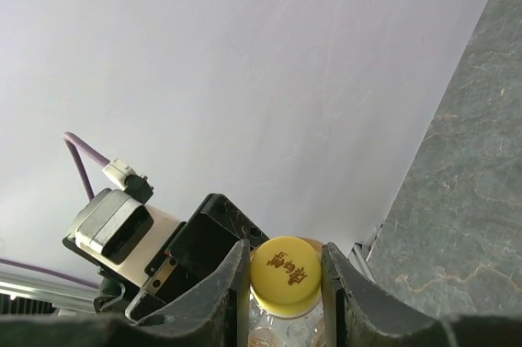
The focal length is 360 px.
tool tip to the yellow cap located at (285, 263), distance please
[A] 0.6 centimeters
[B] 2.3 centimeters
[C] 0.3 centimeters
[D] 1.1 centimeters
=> B
